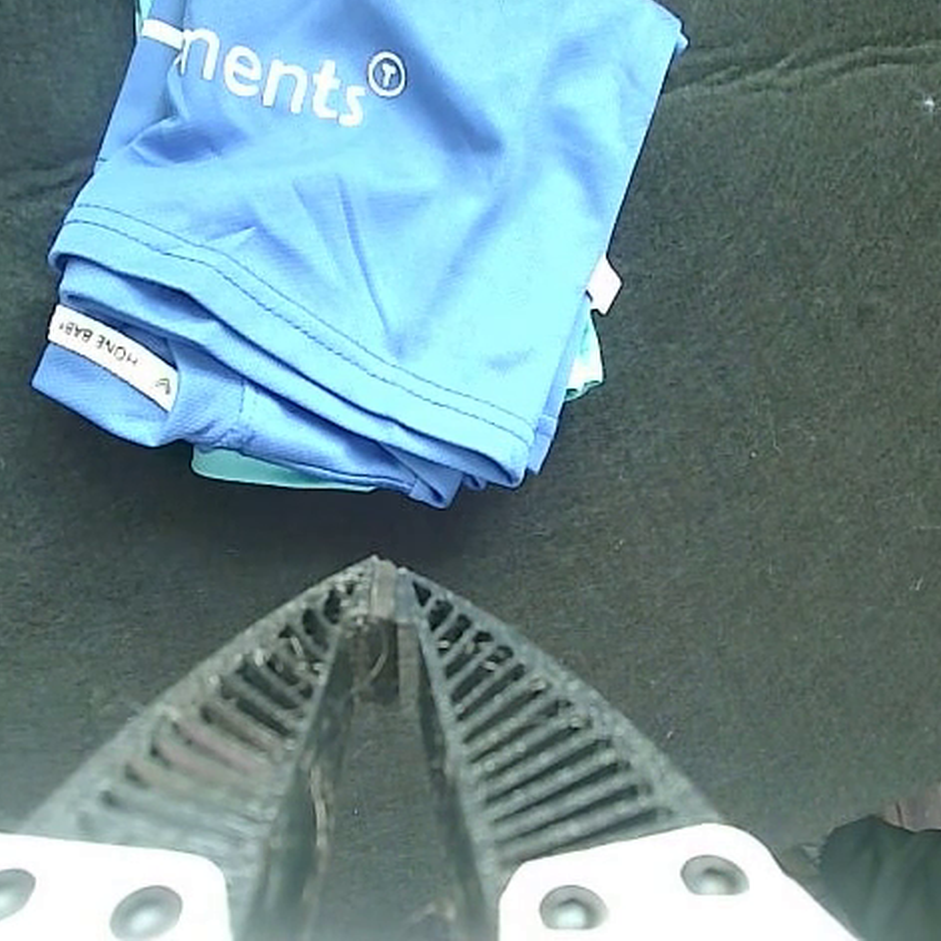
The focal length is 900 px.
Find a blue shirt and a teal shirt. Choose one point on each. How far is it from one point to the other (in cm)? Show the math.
Blue shirt: pixel (391, 204), depth: about 27.9 cm
Teal shirt: pixel (258, 469), depth: about 28.6 cm
Offset in the image plane: about 9.2 cm
Depth offset = 28.6 - 27.9 = 0.7 cm
Straight-line distance = sqrt(offset in the image plane^2 + depth offset^2) = sqrt(9.2^2 + 0.7^2) = 9.2 cm
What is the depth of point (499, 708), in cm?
10.1
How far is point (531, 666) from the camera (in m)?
0.108
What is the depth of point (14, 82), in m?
0.288
